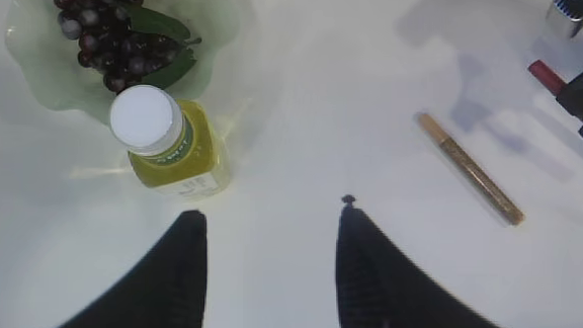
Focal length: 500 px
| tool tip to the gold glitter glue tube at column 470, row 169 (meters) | 0.400 |
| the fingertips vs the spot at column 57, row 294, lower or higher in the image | higher |
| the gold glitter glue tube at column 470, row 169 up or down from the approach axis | down |
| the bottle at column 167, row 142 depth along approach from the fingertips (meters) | 0.172 |
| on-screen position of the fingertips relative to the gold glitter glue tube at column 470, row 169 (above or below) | below |
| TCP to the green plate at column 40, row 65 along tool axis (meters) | 0.358 |
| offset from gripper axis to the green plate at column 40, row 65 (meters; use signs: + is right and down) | (-0.215, 0.055) |
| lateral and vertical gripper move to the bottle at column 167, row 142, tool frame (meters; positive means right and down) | (-0.061, 0.051) |
